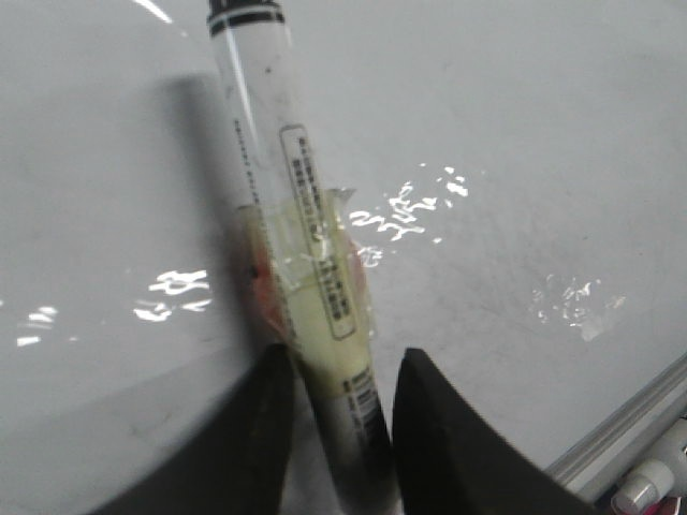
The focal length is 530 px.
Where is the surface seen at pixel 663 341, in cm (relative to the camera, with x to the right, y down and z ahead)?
(14.2, 4.7, 23.8)

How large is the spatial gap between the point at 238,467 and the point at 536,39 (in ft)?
0.604

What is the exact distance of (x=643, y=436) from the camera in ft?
0.696

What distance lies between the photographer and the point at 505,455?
0.249ft

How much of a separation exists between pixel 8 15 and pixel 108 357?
0.069 meters

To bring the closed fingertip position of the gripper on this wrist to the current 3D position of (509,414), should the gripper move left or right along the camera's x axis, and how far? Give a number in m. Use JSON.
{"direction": "right", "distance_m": 0.055}

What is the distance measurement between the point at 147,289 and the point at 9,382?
0.029 m

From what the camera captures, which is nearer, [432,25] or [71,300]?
[71,300]

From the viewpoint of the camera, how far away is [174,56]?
119mm

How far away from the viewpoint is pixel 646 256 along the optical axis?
233mm

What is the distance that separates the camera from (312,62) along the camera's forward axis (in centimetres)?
14.0

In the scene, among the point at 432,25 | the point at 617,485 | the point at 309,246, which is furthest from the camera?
the point at 617,485

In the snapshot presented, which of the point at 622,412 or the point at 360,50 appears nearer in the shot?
the point at 360,50

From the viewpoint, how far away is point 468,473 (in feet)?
0.231

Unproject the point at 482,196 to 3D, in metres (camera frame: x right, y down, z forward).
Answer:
(0.045, -0.013, 0.174)

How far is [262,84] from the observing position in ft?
0.303

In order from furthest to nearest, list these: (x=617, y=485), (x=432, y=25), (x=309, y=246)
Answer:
(x=617, y=485)
(x=432, y=25)
(x=309, y=246)

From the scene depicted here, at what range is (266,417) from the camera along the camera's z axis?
83mm

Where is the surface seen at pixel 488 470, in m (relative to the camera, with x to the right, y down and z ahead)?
(0.019, 0.031, 0.072)

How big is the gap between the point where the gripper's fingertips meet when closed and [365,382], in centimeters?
1.4

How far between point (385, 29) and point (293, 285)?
93mm

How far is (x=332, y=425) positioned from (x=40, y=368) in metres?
0.057

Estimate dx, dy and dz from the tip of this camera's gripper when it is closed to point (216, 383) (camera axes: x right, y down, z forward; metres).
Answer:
(-0.028, 0.000, 0.002)

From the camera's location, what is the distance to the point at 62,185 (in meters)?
0.105

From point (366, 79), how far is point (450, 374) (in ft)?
0.298

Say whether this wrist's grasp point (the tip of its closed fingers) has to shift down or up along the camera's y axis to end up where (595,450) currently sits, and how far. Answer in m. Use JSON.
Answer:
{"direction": "down", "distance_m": 0.046}

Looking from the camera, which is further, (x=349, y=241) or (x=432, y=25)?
(x=432, y=25)
